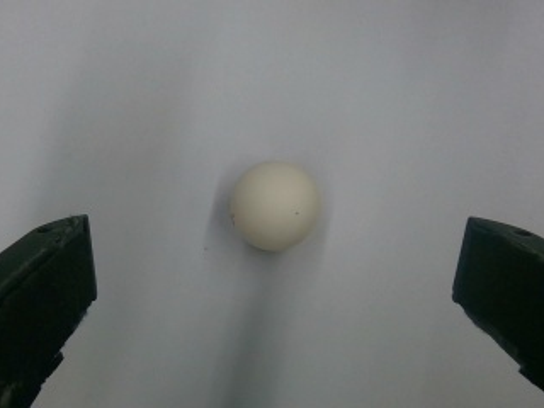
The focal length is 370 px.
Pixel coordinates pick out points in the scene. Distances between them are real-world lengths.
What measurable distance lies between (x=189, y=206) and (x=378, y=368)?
124mm

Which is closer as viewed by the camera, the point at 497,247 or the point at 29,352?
the point at 29,352

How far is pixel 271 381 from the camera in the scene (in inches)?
7.12

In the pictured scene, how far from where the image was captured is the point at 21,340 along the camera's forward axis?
0.191 ft

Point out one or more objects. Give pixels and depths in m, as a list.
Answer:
- little white ball [276,204]: 0.155 m

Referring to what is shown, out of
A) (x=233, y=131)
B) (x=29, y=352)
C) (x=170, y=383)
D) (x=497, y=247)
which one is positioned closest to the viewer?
(x=29, y=352)

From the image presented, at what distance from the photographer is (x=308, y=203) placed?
0.528 ft

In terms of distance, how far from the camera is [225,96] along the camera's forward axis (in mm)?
206

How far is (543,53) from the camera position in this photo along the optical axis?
0.689ft

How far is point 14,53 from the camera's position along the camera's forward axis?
0.686 ft

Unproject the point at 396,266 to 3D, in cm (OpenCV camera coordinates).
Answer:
(6.2, 3.1, 19.1)

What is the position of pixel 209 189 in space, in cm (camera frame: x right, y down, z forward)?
(-3.4, -0.8, 19.7)

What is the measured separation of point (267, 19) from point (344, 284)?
0.155m

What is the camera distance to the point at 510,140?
0.202 metres

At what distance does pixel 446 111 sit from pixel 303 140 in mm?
78

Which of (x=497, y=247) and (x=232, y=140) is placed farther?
(x=232, y=140)

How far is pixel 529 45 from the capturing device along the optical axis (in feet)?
0.692

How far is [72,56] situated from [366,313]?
219 millimetres
